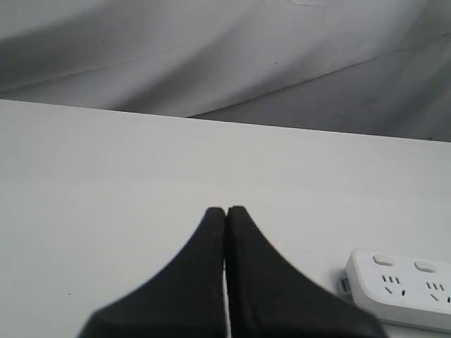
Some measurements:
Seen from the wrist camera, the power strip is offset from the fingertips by 16.3 cm to the right.
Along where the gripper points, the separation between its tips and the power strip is 16.1 cm.
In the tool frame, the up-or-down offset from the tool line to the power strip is 15.7 cm down.
